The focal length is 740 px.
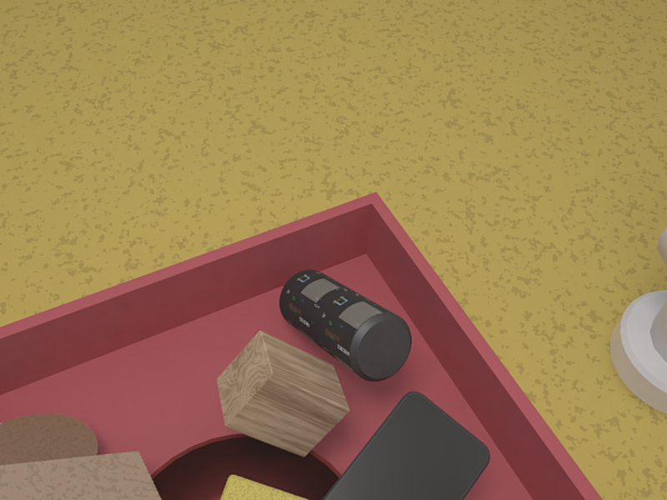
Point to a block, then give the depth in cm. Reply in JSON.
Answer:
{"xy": [281, 395], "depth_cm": 50.2}

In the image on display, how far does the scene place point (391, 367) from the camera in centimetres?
54.6

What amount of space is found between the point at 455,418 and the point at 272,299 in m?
0.19

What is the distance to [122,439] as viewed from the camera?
0.59 metres

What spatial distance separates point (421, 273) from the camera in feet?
2.01

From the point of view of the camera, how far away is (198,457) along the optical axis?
1.801ft

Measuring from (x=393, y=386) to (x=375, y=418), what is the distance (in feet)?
0.11

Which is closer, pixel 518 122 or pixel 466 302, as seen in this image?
pixel 466 302

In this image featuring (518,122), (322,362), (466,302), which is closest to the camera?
(322,362)

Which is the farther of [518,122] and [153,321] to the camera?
[518,122]

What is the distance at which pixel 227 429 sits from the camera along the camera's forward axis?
0.60 m

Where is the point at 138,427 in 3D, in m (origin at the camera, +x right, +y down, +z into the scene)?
(-0.156, 0.143, 0.594)

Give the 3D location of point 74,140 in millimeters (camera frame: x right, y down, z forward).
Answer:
(-279, -118, 800)

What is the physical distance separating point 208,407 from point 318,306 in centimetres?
12.6

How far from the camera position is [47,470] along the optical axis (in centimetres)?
47.7

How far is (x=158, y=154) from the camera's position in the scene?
0.79 meters

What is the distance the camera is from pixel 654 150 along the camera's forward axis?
82.2cm

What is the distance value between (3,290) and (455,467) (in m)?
0.43

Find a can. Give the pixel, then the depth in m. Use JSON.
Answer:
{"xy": [346, 325], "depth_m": 0.542}
